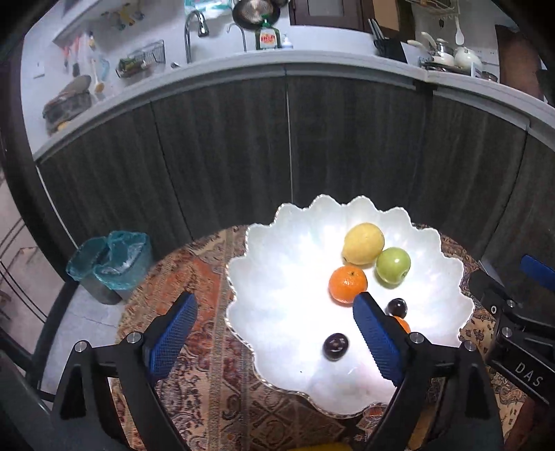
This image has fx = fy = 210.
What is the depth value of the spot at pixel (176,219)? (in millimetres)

That's 746 mm.

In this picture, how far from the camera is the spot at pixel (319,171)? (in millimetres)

The spot at pixel (319,171) sits about 631 mm away.

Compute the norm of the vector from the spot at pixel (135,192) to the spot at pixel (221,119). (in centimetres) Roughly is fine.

I get 42 cm.

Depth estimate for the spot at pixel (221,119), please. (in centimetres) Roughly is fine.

Maybe 52 cm.

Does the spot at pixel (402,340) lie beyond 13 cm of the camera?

No

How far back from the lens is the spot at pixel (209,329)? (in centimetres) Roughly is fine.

It's about 23 cm away.

